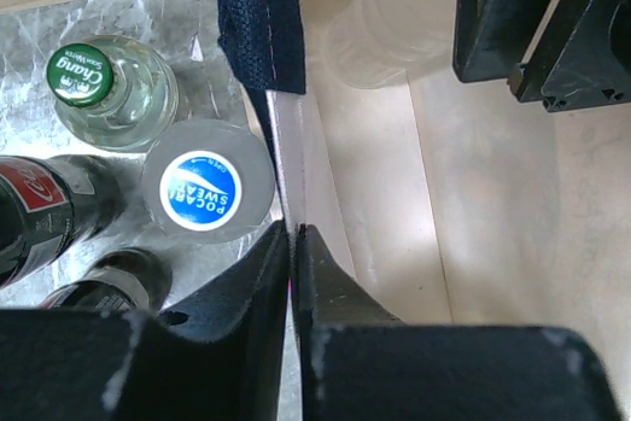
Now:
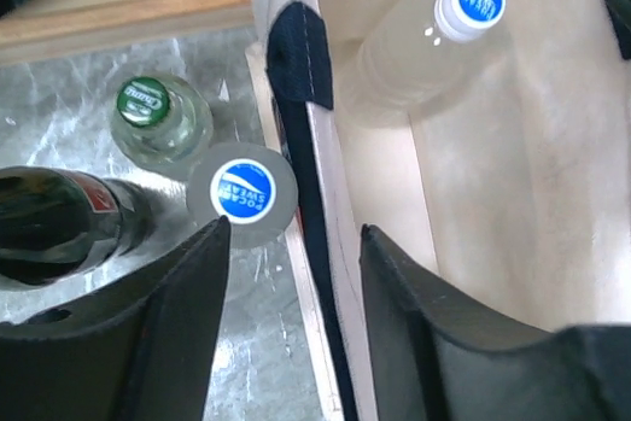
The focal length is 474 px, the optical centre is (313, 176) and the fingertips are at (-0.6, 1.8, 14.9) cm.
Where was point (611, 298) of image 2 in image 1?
out of view
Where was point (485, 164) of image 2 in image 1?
[499, 132]
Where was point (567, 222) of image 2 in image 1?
[603, 206]
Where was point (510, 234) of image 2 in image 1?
[526, 214]
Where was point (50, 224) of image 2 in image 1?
out of view
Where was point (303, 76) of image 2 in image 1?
[262, 54]
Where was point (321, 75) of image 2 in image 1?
[289, 48]
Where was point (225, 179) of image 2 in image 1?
[177, 177]
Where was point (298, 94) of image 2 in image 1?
[255, 80]
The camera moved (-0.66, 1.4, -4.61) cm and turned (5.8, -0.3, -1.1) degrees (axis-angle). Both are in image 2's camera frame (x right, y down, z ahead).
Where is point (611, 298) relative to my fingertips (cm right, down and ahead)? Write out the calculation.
Match in image 1: out of view, so can't triangulate
Estimated depth ~ 23.0 cm
Right of the camera ~ 14.6 cm
Down from the camera ~ 6.0 cm
From the fingertips = (right, down, depth) - fingertips = (14.6, 6.0, 23.0) - (-0.6, 1.8, 14.9) = (15.2, 4.2, 8.1) cm
Is that point where the fingertips would close? no
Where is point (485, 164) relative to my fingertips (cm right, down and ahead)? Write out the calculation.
Match in image 1: (499, 132)
Lens distortion: small
Without the rotation = (499, 132) rotated by (-5.8, 0.3, 1.1) degrees = (501, 184)
Shift in y = 184 - 164 = 20 px
Pixels from centre = 184 - 176 = 8 px
Depth = (focal length * move down - pixels from centre * move ahead) / shift = (474 * 1.4 - 8 * (-4.61)) / 20 = (663.6 - (-36.88)) / 20 = 700.48 / 20 = 35.0 cm
Right of the camera = (x - centre x) * depth / focal length = (485 - 313) * 35.0 / 474 = 12.7 cm
Down from the camera = (y - centre y) * depth / focal length = (164 - 176) * 35.0 / 474 = -0.9 cm
From the fingertips = (right, down, depth) - fingertips = (12.7, -0.9, 35.0) - (-0.6, 1.8, 14.9) = (13.3, -2.7, 20.1) cm
Is that point where the fingertips would close? no
